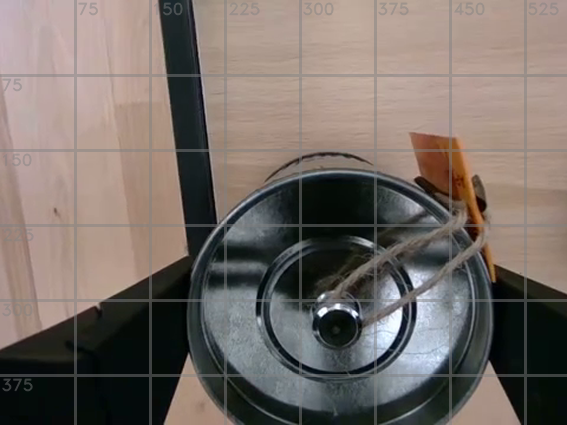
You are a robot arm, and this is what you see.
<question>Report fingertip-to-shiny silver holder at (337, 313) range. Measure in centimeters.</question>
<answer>My estimate: 2.6 centimetres.</answer>
